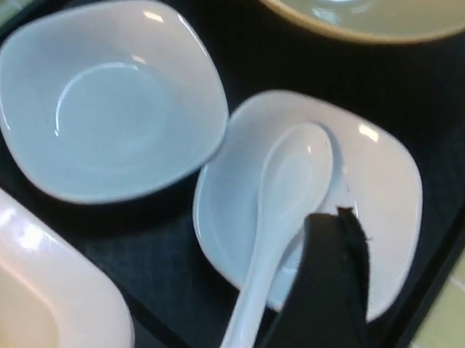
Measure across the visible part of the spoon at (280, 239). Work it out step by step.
Actual size ~ 11.6 cm
Endpoints: (262, 314), (309, 123)
Size in the image = sqrt((309 - 262)**2 + (314 - 123)**2) = 197 px
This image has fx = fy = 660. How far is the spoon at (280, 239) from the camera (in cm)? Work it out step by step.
Depth = focal length * actual size / size in the image = 660 * 11.6 / 197 = 38.9 cm
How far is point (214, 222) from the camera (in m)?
0.36
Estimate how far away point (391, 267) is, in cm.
36.7
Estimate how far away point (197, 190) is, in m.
0.36
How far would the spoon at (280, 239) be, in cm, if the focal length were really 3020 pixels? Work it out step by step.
Depth = focal length * actual size / size in the image = 3020 * 11.6 / 197 = 177.8 cm
